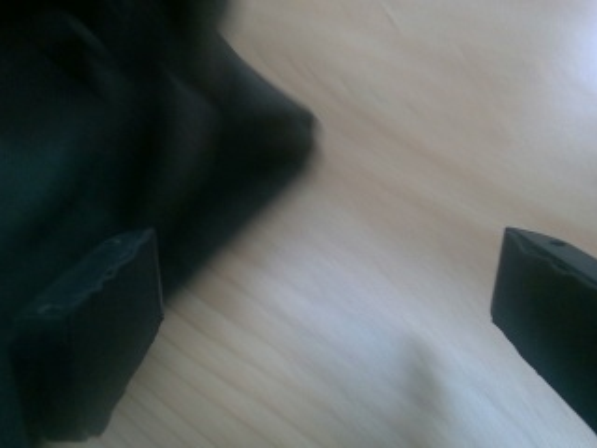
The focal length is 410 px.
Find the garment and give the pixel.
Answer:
(8,159)

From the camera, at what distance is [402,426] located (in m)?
0.127

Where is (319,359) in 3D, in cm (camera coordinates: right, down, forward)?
(0.7, 4.6, 13.7)

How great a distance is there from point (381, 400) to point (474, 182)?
95 millimetres

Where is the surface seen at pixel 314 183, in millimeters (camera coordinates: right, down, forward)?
(7, -17, 171)

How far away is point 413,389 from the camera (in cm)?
13.2

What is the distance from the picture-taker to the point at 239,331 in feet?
0.470

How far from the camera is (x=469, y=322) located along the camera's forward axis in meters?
0.141

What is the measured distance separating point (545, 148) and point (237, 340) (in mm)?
150

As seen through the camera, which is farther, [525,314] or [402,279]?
[402,279]

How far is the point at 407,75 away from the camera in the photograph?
0.652 feet

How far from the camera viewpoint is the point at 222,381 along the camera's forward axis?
0.135 m

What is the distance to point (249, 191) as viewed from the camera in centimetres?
16.7

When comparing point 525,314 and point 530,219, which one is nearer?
point 525,314

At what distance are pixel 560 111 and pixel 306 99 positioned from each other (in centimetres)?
11.5

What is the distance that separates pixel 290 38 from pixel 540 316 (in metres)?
0.189

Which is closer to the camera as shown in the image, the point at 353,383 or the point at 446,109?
the point at 353,383

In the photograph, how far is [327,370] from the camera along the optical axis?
136 millimetres
